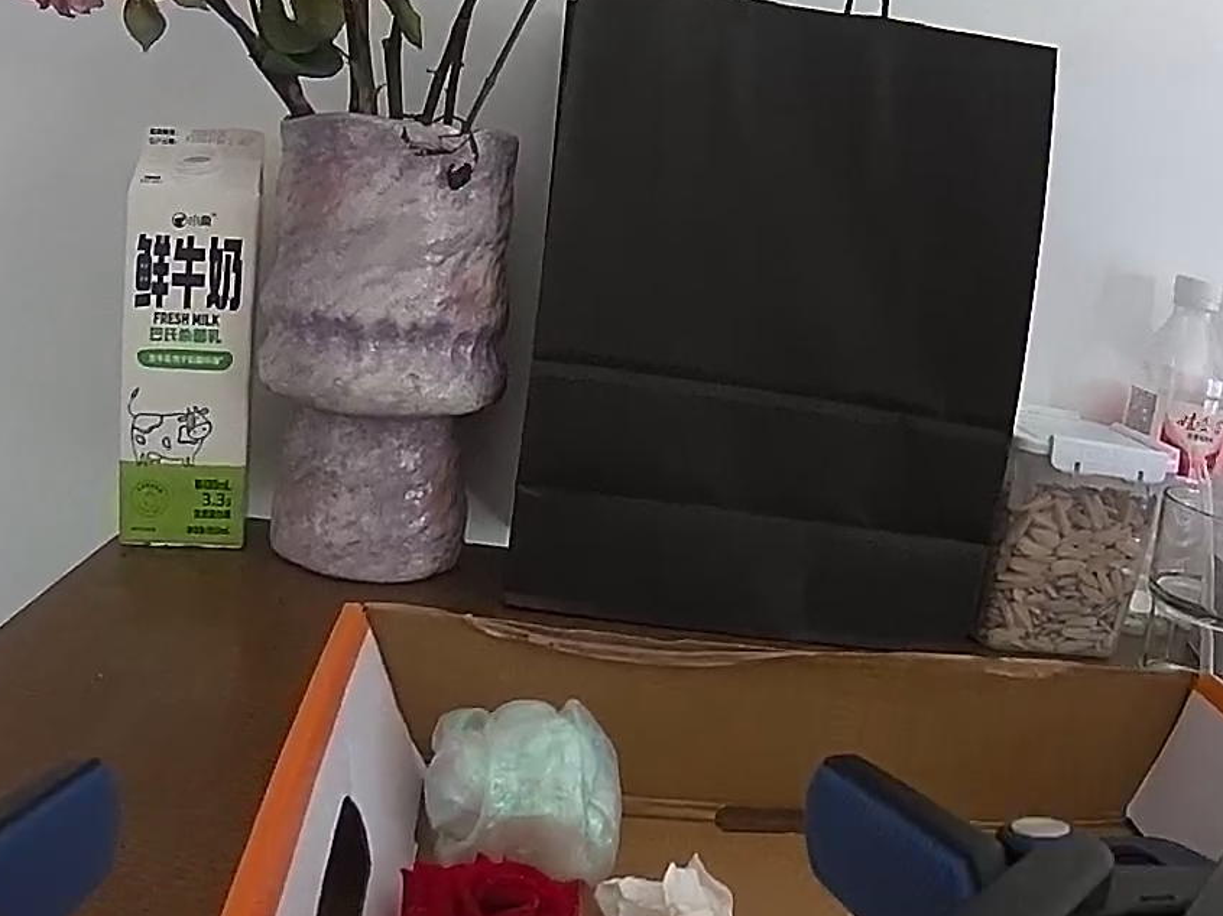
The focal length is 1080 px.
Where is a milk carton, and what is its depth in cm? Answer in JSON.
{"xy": [195, 194], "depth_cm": 54.5}
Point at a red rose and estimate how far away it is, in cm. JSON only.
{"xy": [476, 910], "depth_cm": 25.8}
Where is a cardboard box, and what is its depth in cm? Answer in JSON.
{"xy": [717, 728], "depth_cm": 35.8}
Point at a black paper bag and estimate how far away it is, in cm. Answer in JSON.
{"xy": [798, 207], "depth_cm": 50.3}
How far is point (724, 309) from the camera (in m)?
0.52
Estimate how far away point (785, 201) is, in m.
0.50
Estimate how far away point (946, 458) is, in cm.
51.2
